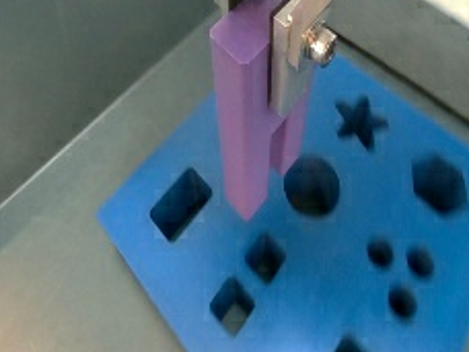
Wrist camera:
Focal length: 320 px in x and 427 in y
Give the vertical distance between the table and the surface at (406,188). ~4.8 cm
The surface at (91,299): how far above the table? ~0.0 cm
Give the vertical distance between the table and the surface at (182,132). ~4.9 cm
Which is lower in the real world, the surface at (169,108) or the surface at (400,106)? The surface at (169,108)
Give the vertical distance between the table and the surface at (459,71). ~2.7 cm
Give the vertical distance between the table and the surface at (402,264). ~4.8 cm
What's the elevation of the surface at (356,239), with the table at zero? ~4.8 cm
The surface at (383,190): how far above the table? ~4.9 cm
